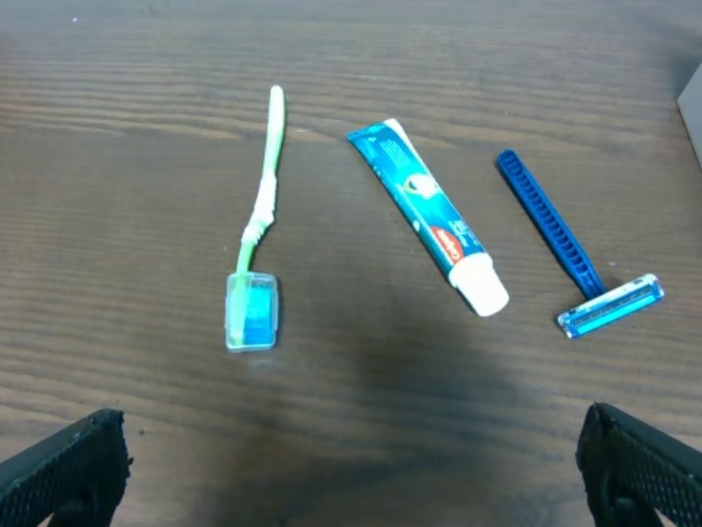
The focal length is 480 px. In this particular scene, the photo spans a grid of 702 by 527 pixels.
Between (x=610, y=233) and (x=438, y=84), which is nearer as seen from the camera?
(x=610, y=233)

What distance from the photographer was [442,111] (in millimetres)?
311

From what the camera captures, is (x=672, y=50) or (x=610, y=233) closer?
(x=610, y=233)

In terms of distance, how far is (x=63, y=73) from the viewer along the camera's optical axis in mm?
342

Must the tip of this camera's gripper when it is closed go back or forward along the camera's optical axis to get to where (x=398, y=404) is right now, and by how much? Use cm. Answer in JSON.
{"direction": "forward", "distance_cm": 10.8}

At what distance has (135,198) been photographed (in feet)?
0.890

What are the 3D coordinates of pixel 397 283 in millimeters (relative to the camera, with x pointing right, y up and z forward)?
(23, -10, 237)

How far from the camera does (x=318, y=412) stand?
0.201 metres

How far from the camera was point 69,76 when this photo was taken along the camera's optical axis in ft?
1.114

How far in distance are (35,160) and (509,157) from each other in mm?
287

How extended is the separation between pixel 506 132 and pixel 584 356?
0.150 metres

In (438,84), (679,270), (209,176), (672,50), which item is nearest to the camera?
(679,270)

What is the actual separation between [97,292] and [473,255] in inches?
7.30

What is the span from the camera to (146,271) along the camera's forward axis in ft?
0.794

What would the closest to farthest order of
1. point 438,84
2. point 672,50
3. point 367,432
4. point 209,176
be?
point 367,432, point 209,176, point 438,84, point 672,50

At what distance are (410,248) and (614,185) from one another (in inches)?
5.05

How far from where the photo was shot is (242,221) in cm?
26.1

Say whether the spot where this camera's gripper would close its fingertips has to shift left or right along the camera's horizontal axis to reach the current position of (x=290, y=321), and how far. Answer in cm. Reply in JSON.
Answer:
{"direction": "left", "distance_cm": 2.6}

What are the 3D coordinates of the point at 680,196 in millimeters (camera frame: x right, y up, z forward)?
(186, 37, 269)

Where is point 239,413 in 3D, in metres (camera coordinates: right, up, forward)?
(-0.048, -0.064, 0.200)

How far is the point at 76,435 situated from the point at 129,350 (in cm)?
14.6

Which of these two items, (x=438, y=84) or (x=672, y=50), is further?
(x=672, y=50)

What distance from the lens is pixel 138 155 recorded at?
29.1cm

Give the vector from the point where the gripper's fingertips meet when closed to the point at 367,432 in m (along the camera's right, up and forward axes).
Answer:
(0.010, -0.036, 0.101)

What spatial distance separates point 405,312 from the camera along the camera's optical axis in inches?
8.97

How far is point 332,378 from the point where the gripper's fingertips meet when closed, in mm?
115

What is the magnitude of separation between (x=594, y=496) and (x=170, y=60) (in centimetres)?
37.1
